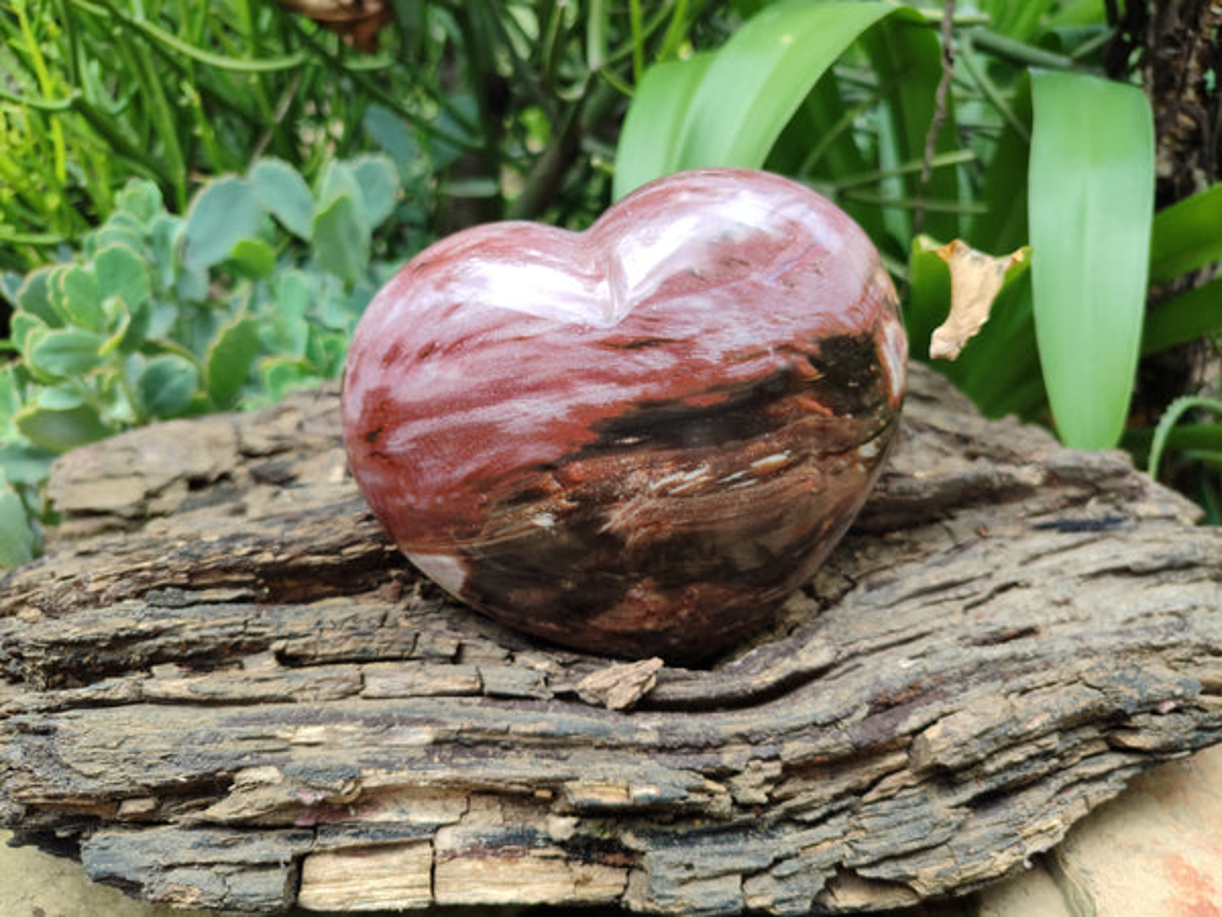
The distance from the camera to the dried brown leaf at pixel (968, 294) is 13.7 inches.
The heart-shaped stone is roughly 4.9 inches across.
Of the two, the heart-shaped stone and the green leaf at pixel (1090, 247), the farther is the green leaf.
